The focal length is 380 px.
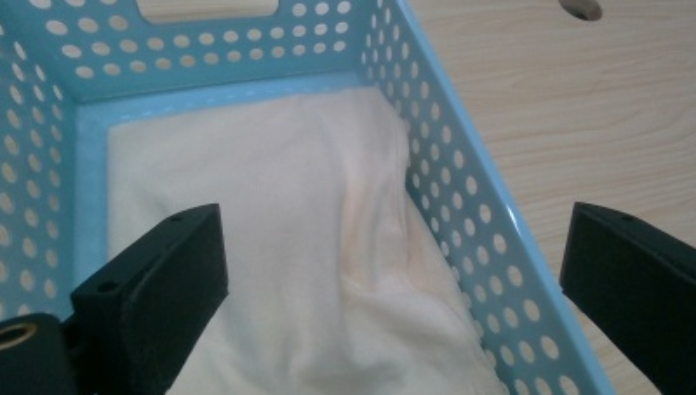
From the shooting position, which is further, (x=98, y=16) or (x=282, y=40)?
(x=282, y=40)

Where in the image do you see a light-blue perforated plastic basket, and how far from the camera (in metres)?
(461, 187), 0.187 metres

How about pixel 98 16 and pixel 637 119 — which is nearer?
pixel 98 16

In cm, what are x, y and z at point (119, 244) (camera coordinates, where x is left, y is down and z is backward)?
(11.4, 2.3, -19.0)

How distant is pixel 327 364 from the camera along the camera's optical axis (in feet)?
0.535

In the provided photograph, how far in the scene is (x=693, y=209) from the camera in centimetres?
28.2

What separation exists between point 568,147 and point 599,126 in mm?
44

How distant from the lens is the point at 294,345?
6.38 inches

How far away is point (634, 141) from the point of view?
30.5 centimetres

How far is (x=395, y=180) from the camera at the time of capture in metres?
0.204

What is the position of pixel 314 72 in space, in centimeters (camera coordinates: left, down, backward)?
(2.6, -9.5, -28.6)

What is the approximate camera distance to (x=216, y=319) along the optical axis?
170 millimetres

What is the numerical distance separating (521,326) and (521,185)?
0.439 ft

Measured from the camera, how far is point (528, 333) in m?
0.159

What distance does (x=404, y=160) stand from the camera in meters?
0.207

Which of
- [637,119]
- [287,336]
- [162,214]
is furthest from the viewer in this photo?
[637,119]

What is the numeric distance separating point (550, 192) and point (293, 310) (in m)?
0.207

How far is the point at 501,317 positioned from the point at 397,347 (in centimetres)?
5.1

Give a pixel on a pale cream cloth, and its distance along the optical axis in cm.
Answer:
(291, 247), 17.8 cm
